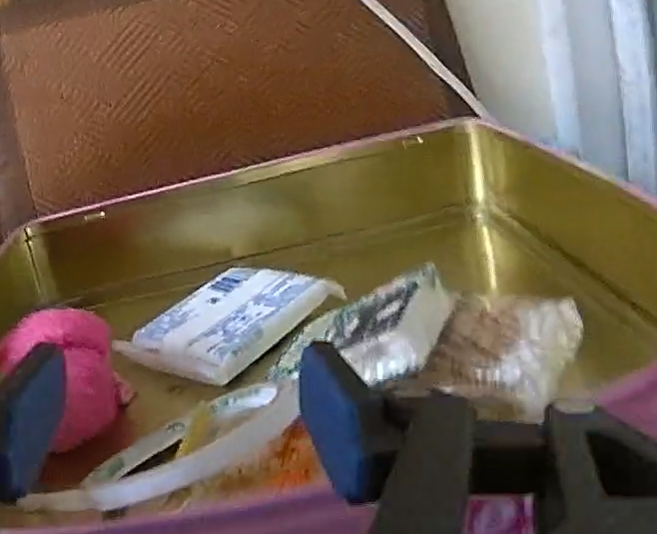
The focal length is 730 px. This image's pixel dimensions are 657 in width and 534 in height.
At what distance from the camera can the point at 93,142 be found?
0.505 metres

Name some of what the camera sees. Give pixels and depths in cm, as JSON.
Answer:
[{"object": "crinkled wrapper", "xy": [500, 341], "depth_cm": 29.7}, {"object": "pink yarn ball", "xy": [92, 382], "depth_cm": 31.0}]

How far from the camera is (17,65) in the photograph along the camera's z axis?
0.484 metres

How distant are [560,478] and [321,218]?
0.406m

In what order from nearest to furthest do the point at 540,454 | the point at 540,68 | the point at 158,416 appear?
the point at 540,454
the point at 158,416
the point at 540,68

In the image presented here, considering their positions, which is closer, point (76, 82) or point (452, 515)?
point (452, 515)

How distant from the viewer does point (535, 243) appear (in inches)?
16.79

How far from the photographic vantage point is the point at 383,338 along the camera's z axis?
28.3 cm

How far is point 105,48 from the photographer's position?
1.613ft

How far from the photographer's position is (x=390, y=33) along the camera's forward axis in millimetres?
531

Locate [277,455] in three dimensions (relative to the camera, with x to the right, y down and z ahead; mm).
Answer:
(-16, 64, 249)

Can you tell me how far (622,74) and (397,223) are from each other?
0.799ft

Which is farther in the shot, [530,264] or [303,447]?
[530,264]

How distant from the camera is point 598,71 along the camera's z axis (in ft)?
1.870

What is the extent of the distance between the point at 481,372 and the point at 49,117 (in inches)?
14.32

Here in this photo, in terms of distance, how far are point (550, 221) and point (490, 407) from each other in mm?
164

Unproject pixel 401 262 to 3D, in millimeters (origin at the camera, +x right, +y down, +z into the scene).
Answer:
(45, -3, 459)

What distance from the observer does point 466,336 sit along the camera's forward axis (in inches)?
11.90
